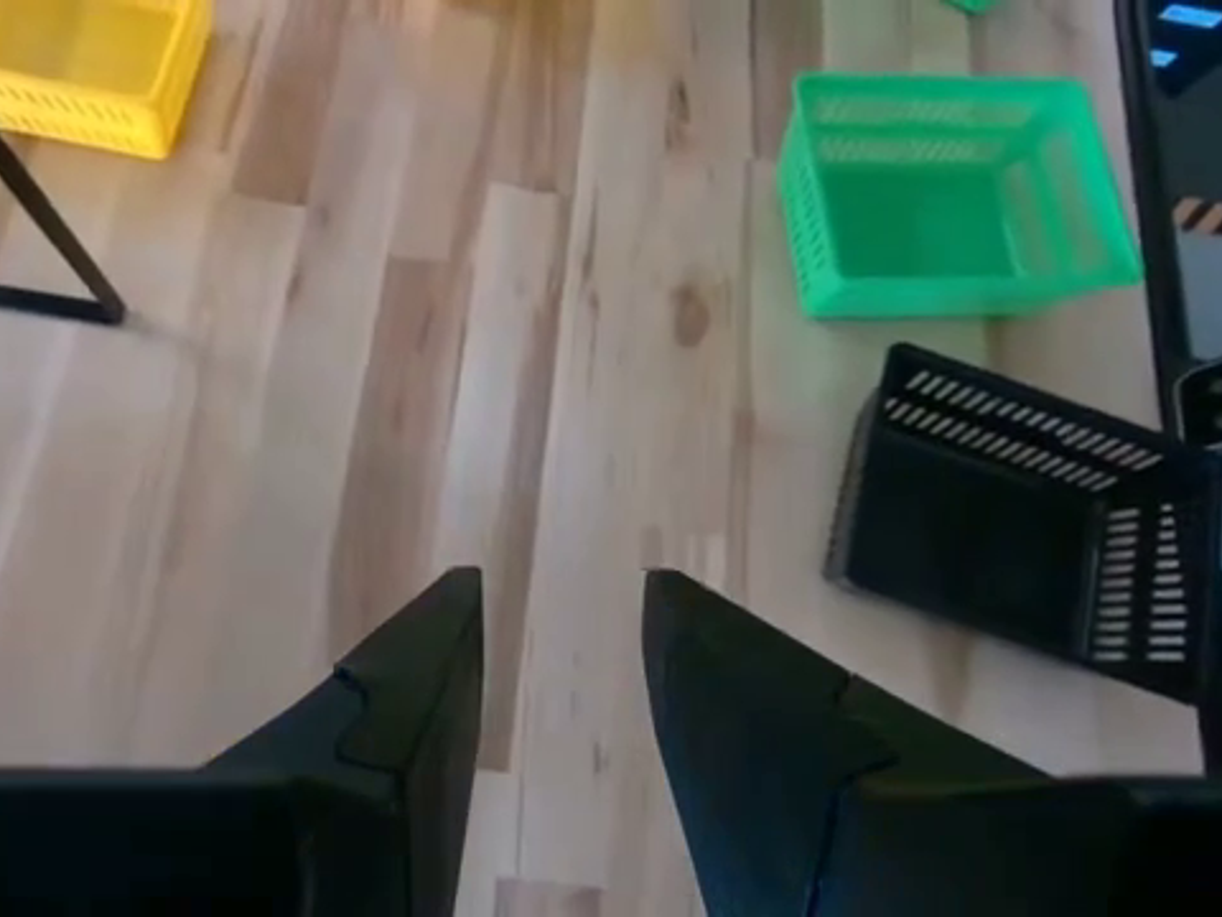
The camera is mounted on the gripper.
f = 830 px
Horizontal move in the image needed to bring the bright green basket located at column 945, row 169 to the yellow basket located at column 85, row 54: left.
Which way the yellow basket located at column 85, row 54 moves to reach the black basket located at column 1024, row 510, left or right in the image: right.
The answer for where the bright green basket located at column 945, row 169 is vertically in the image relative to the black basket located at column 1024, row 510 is up.
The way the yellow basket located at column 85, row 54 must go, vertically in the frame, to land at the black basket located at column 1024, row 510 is down.
